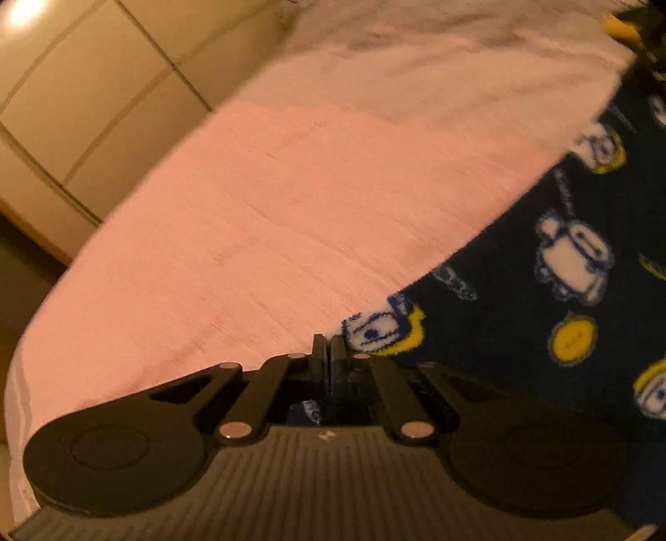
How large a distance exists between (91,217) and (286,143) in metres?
1.434

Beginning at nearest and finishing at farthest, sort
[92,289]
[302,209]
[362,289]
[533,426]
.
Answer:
[533,426] → [362,289] → [302,209] → [92,289]

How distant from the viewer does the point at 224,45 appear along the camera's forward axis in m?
1.202

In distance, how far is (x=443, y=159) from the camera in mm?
197

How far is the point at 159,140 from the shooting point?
1242 millimetres

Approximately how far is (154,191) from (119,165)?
105.4cm

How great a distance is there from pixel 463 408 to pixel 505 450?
0.059 feet

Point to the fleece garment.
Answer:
(541, 258)

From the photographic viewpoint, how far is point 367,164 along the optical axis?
226 millimetres

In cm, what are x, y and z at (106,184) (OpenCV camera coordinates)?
(-106.7, -40.6, 117.3)

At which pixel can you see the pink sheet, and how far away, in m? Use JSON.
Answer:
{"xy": [271, 217], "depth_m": 0.244}

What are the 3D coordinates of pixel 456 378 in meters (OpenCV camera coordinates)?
(0.039, 0.033, 0.085)

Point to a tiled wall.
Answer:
(83, 104)

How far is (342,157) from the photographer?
0.245m

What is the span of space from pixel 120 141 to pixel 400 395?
1.579 m

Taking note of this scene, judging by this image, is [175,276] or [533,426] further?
[175,276]

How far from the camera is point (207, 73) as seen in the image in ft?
4.014

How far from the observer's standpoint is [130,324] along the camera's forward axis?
268 millimetres

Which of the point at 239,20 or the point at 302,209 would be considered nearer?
the point at 302,209

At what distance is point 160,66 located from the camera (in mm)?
1065
